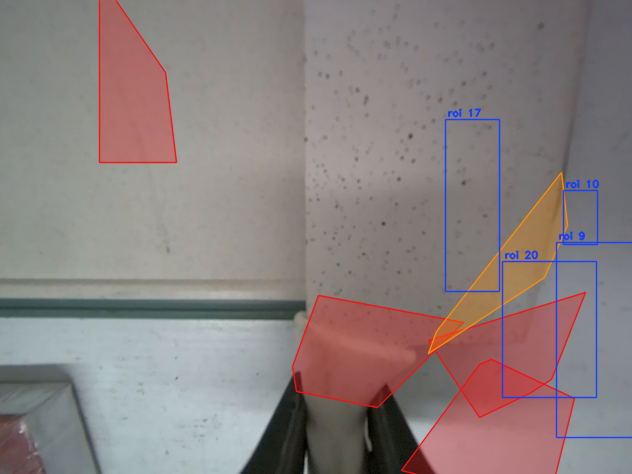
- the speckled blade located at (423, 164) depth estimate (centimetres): 7.1
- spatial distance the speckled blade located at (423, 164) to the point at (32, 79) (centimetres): 11.2
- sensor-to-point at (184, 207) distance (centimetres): 8.4
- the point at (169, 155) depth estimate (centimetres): 8.0
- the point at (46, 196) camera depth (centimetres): 8.6
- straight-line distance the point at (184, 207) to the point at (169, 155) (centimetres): 1.5
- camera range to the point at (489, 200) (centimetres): 7.1
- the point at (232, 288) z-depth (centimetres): 8.9
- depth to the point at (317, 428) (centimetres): 7.8
